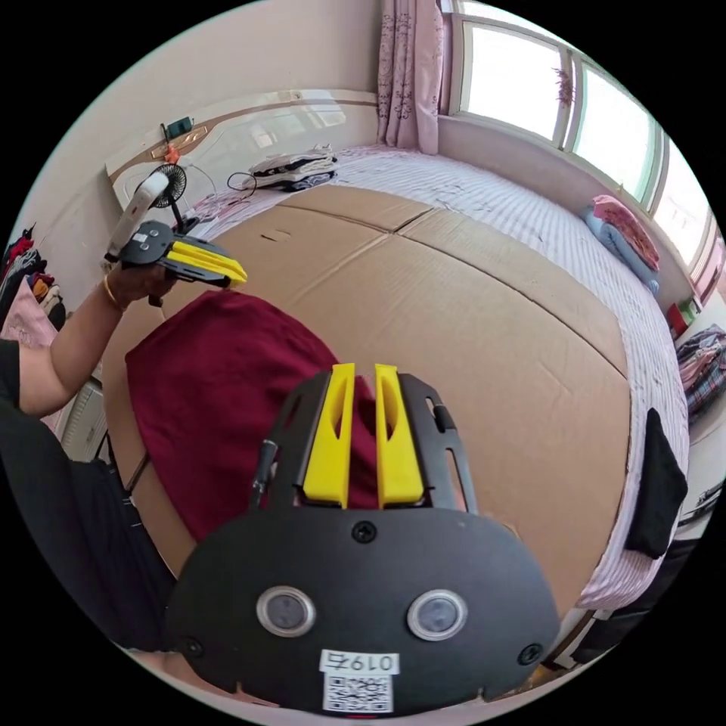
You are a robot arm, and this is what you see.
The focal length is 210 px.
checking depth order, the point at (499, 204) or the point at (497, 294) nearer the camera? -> Should be the point at (497, 294).
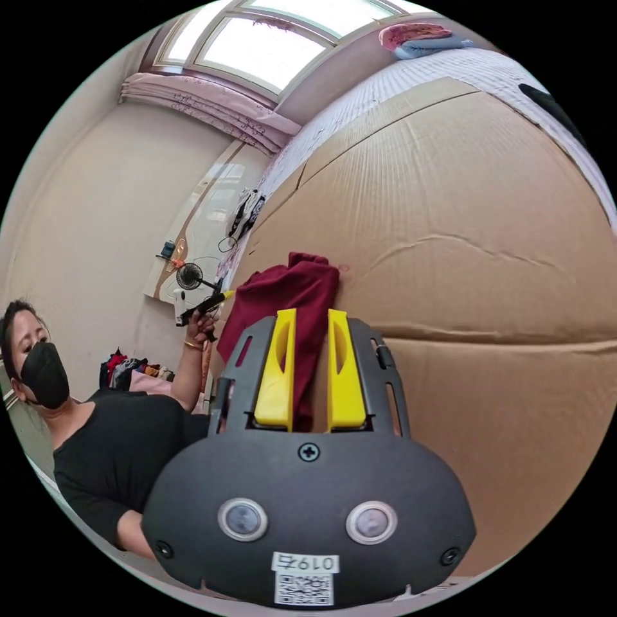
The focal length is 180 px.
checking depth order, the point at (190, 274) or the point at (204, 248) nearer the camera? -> Should be the point at (190, 274).
